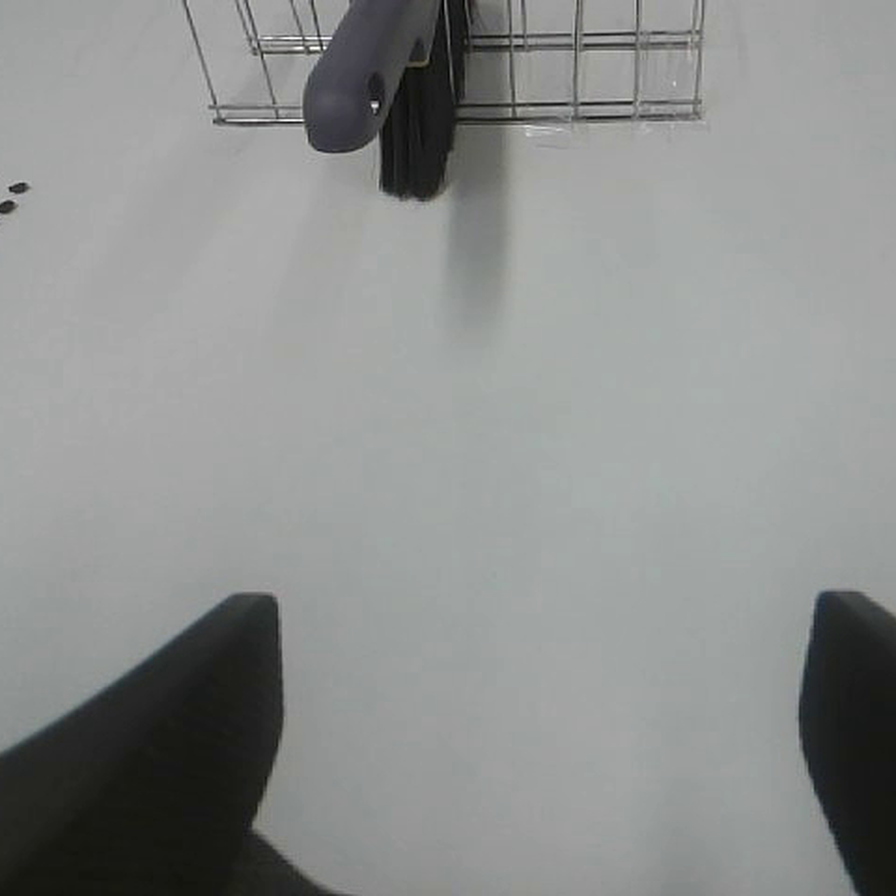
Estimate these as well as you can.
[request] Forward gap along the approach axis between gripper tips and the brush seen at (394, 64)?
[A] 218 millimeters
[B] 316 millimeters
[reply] B
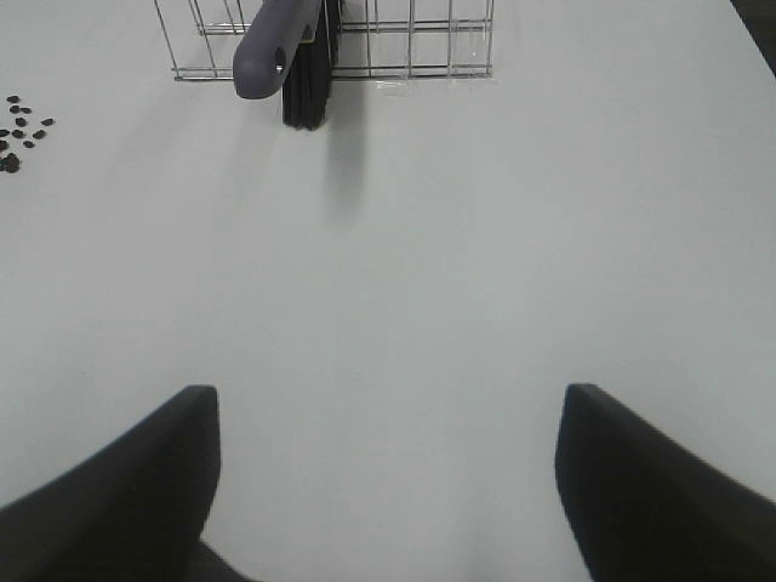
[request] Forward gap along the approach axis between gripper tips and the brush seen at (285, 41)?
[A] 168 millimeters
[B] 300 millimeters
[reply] B
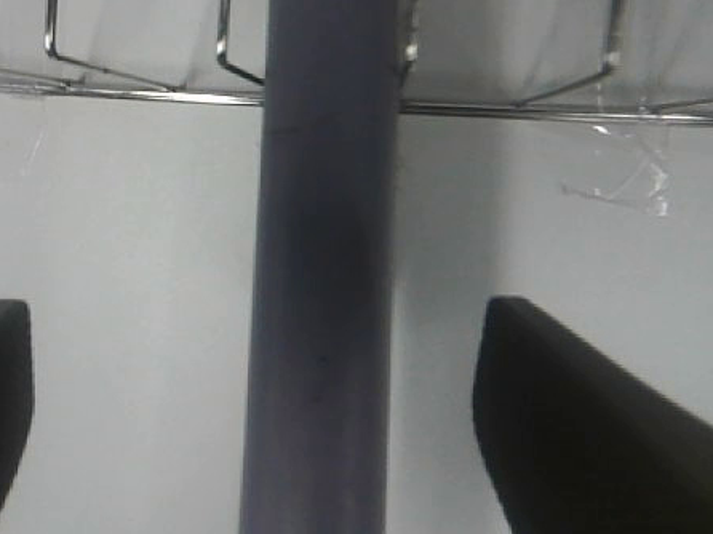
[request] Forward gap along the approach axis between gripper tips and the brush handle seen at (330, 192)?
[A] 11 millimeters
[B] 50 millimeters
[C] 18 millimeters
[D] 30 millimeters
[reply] B
